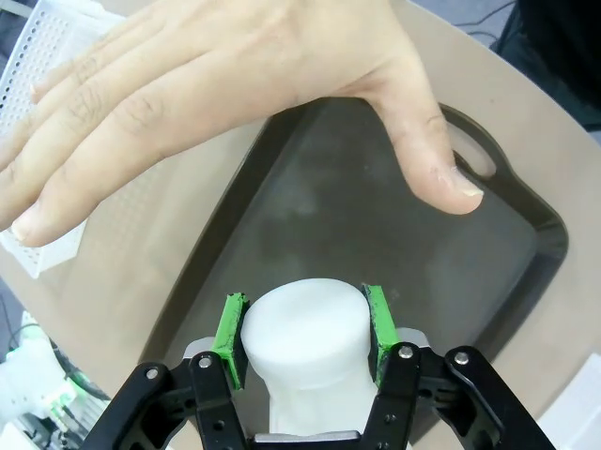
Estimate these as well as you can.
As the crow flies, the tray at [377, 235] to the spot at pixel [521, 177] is 150 mm.
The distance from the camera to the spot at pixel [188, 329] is 339 mm.
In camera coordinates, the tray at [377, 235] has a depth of 294 mm.
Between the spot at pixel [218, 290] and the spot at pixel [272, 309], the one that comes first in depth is the spot at pixel [272, 309].
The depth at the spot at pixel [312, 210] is 301 mm.
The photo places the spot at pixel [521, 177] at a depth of 266 mm.
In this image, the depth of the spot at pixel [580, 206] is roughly 257 mm.
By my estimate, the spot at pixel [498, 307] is 281 mm from the camera.
